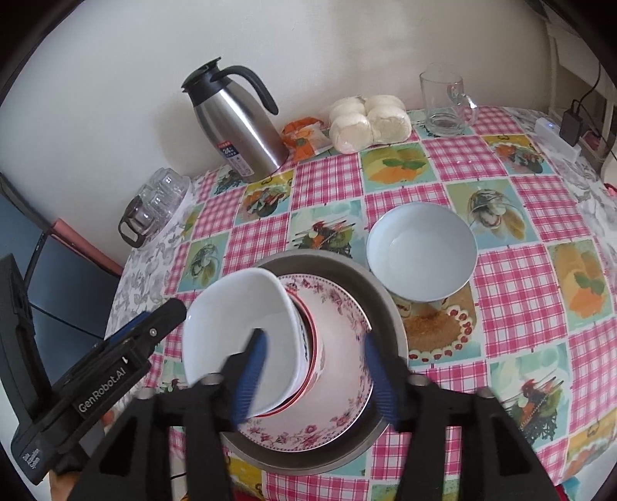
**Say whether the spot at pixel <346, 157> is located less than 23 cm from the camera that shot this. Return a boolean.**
false

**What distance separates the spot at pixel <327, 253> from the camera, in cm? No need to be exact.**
~24 cm

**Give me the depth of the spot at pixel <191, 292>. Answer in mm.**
~394 mm

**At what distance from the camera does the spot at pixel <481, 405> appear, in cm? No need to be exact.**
~6 cm

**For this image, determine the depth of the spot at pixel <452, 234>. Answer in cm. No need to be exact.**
~22 cm

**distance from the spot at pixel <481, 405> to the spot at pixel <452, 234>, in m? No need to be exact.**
~0.21 m

